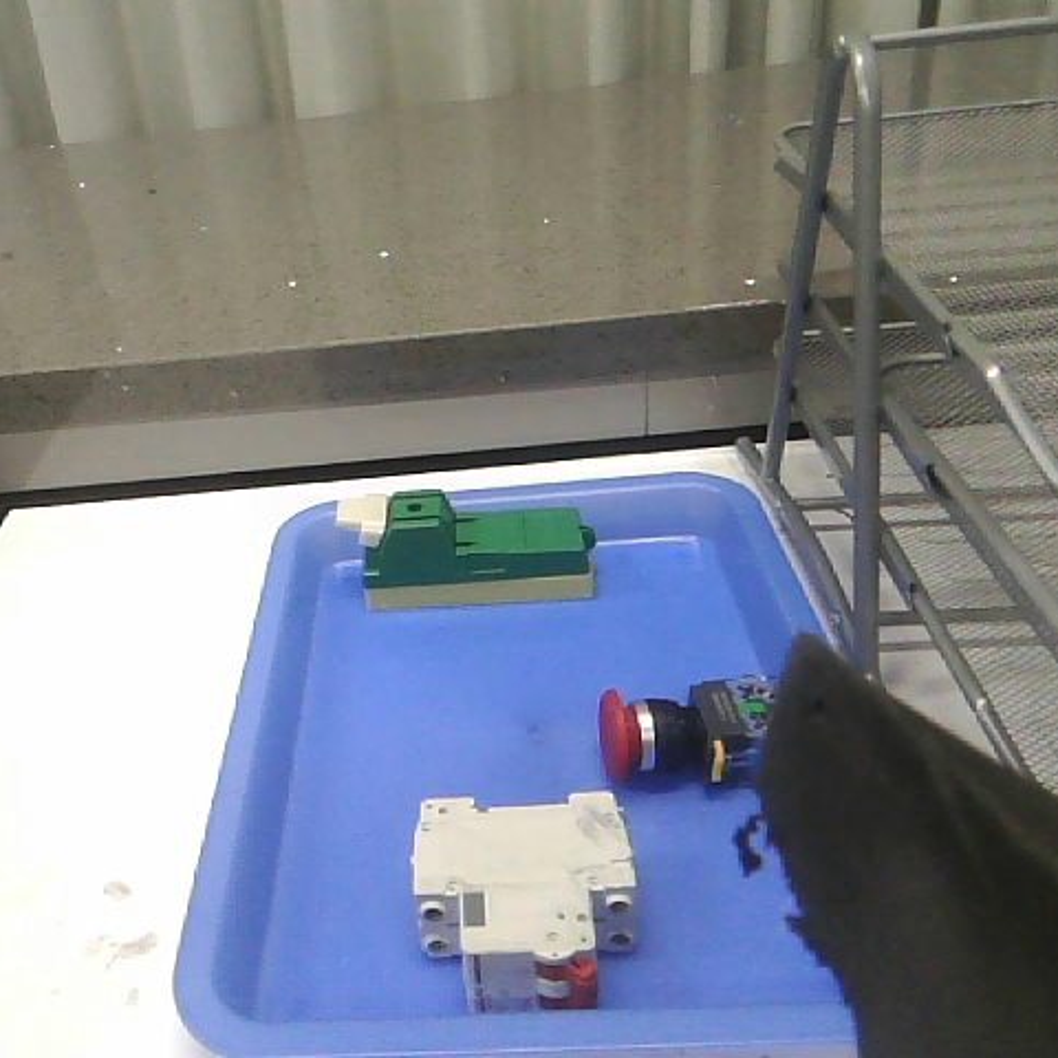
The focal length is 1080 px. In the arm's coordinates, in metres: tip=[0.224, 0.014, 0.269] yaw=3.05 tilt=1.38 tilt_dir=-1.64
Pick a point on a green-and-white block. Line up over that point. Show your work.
Green-and-white block: at (474, 554)
Spot straight below the gripper: below the image
Gap right in the image ≈ 0.022 m
Gap up in the image ≈ 0.363 m
Image right, in the arm's axes = (cos(yaw), sin(yaw)) = (cos(3.05), sin(3.05)) = (-0.996, 0.091)
Image up, in the arm's axes = (-sin(yaw), cos(yaw)) = (-0.091, -0.996)
Move = gap right * image right + gap up * image up = 0.022 * (-0.996, 0.091) + 0.363 * (-0.091, -0.996) = (-0.055, -0.360) m
Goal = tip + move = (0.224, 0.014) + (-0.055, -0.360) = (0.169, -0.346) m
Distance to move = sqrt((-0.055)^2 + (-0.360)^2) = 0.364 m
Lined up to begin with (within 0.02 m)? 0.364 >= 0.02, so no
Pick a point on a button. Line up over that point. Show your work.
Button: at (677, 730)
Spot straight below the gripper: below the image
Gap right in the image ≈ 0.092 m
Gap up in the image ≈ 0.232 m
Image right, in the arm's axes = (cos(yaw), sin(yaw)) = (cos(3.05), sin(3.05)) = (-0.996, 0.091)
Image up, in the arm's axes = (-sin(yaw), cos(yaw)) = (-0.091, -0.996)
Move = gap right * image right + gap up * image up = 0.092 * (-0.996, 0.091) + 0.232 * (-0.091, -0.996) = (-0.113, -0.223) m
Goal = tip + move = (0.224, 0.014) + (-0.113, -0.223) = (0.111, -0.209) m
Distance to move = sqrt((-0.113)^2 + (-0.223)^2) = 0.250 m
Lined up to begin with (within 0.02 m)? 0.250 >= 0.02, so no
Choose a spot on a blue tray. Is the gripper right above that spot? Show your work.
Blue tray: at (322, 664)
Spot straight below the gripper: below the image
Gap right in the image ≈ -0.057 m
Gap up in the image ≈ 0.325 m
Image right, in the arm's axes = (cos(yaw), sin(yaw)) = (cos(3.05), sin(3.05)) = (-0.996, 0.091)
Image up, in the arm's axes = (-sin(yaw), cos(yaw)) = (-0.091, -0.996)
Move = gap right * image right + gap up * image up = -0.057 * (-0.996, 0.091) + 0.325 * (-0.091, -0.996) = (0.027, -0.329) m
Goal = tip + move = (0.224, 0.014) + (0.027, -0.329) = (0.251, -0.315) m
Distance to move = sqrt(0.027^2 + (-0.329)^2) = 0.330 m
Lined up (within 0.02 m)? 0.330 >= 0.02, so no
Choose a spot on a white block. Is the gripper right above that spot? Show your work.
White block: at (530, 893)
Spot straight below the gripper: below the image
Gap right in the image ≈ 0.025 m
Gap up in the image ≈ 0.156 m
Image right, in the arm's axes = (cos(yaw), sin(yaw)) = (cos(3.05), sin(3.05)) = (-0.996, 0.091)
Image up, in the arm's axes = (-sin(yaw), cos(yaw)) = (-0.091, -0.996)
Move = gap right * image right + gap up * image up = 0.025 * (-0.996, 0.091) + 0.156 * (-0.091, -0.996) = (-0.039, -0.153) m
Goal = tip + move = (0.224, 0.014) + (-0.039, -0.153) = (0.185, -0.139) m
Distance to move = sqrt((-0.039)^2 + (-0.153)^2) = 0.158 m
Lined up (within 0.02 m)? 0.158 >= 0.02, so no
